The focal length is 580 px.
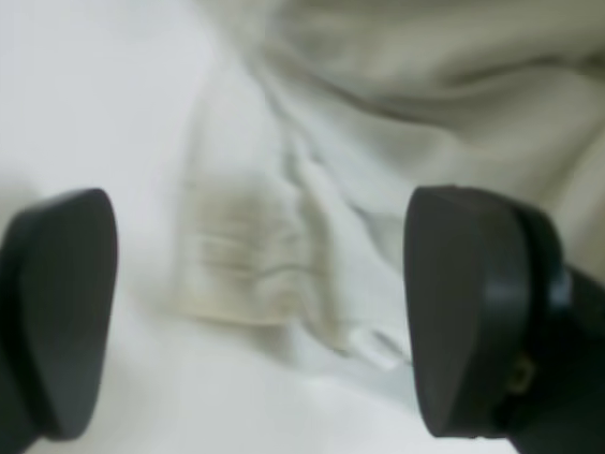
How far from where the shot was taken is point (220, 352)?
171 mm

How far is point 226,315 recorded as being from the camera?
0.174 metres

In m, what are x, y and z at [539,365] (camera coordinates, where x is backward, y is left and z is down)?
(-0.082, -0.033, 0.019)

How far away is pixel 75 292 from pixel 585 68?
6.77 inches

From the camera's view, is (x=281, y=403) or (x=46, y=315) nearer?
(x=46, y=315)

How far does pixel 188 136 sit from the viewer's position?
190 millimetres

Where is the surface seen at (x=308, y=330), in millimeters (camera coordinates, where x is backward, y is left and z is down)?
(-174, -1, 31)

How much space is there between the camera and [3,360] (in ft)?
0.260

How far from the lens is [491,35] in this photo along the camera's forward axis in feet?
0.626

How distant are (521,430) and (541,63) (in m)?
0.143

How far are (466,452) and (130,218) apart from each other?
12.3cm

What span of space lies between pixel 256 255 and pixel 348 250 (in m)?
0.028

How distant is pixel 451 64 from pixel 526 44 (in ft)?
0.079

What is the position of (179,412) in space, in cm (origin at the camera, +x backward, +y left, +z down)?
(-16.4, 3.6, 5.4)

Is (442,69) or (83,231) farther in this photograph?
(442,69)

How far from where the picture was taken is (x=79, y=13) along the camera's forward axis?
0.662 ft

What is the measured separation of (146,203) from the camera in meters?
0.182

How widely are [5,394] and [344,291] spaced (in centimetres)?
11.0

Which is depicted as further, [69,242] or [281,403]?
[281,403]

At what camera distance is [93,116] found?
19.0 centimetres

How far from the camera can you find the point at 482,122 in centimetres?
19.5
